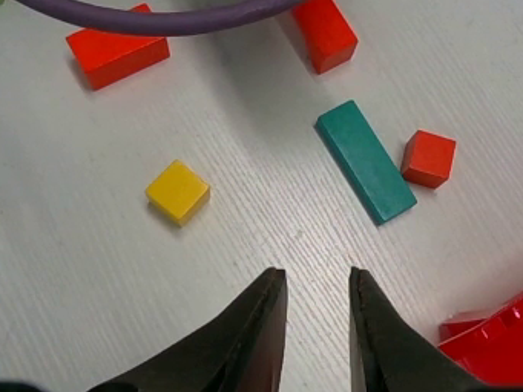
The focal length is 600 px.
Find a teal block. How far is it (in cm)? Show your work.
Pixel: (344, 127)
Endpoints: (332, 110), (398, 214)
Size in pixels = √((398 − 332)² + (214 − 110)²) = 123 px
Real size ≈ 7.4 cm
Distance = focal length × real size ÷ size in pixels = 600 × 7.4 ÷ 123 = 36.1 cm
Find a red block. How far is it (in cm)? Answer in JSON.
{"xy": [108, 55], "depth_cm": 33.4}
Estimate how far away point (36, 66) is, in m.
0.348
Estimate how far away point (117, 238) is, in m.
0.336
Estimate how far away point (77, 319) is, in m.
0.324
